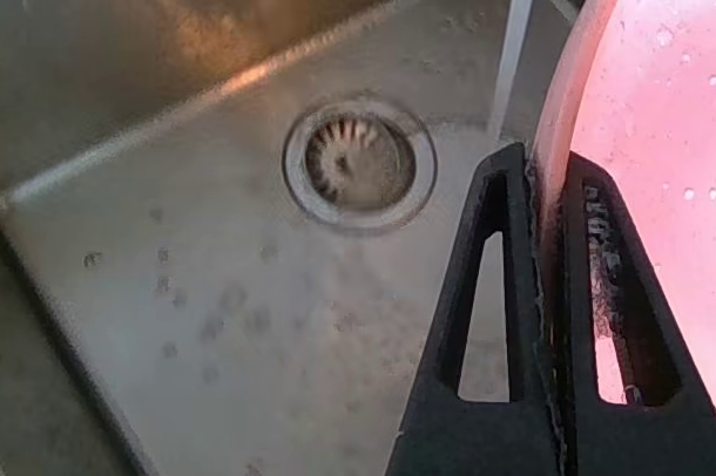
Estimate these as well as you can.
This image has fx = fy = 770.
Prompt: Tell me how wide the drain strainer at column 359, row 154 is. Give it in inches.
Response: 4.6 in

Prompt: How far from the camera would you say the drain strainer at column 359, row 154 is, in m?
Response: 0.597 m

